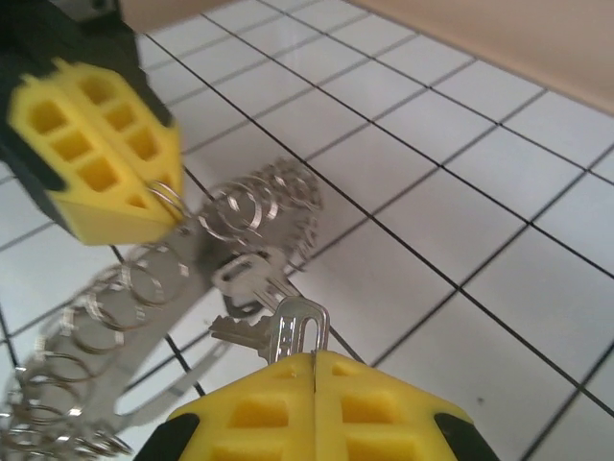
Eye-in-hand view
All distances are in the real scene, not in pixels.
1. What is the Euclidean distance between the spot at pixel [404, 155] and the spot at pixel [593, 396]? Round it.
~26cm
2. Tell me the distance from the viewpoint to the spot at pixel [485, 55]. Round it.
~51cm
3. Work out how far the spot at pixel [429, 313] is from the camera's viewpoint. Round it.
~29cm
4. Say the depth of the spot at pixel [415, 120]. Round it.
~43cm
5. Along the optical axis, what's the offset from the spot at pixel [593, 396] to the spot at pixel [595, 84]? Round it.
~19cm
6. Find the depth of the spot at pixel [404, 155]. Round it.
~40cm
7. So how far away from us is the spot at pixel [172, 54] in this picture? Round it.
~56cm
